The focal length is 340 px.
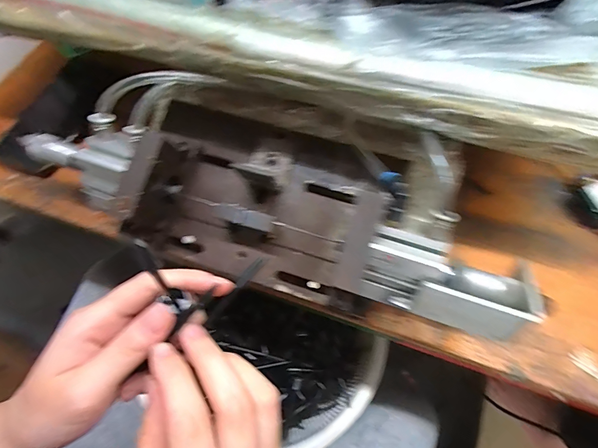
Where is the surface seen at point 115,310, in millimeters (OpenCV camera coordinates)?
(-100, 47, 185)

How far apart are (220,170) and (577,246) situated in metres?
0.357

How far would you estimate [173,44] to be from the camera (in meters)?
0.263

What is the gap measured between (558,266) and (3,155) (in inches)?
23.24

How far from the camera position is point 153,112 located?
0.347 metres

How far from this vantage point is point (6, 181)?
0.373 metres

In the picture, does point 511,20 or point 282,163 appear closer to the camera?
point 511,20

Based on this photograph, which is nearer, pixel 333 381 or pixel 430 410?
pixel 333 381

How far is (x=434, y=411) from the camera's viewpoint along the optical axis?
844mm

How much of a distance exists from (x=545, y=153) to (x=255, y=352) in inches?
14.08

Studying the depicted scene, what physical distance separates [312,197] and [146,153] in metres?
0.141

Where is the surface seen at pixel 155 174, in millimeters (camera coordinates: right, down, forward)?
(-111, -38, 261)

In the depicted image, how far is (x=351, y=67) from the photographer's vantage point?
238 millimetres

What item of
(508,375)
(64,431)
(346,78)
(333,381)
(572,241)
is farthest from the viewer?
(333,381)

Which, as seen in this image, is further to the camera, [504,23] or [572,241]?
[572,241]

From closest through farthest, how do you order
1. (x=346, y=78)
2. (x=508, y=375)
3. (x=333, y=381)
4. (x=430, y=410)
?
(x=346, y=78) → (x=508, y=375) → (x=333, y=381) → (x=430, y=410)

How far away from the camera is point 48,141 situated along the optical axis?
306 millimetres

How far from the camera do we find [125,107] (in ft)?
0.885

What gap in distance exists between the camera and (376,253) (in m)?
0.239

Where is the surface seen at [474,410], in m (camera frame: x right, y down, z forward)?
(0.424, 0.450, 0.820)

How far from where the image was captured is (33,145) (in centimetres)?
30.5

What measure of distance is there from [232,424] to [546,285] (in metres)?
0.309

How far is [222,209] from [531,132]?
234 mm
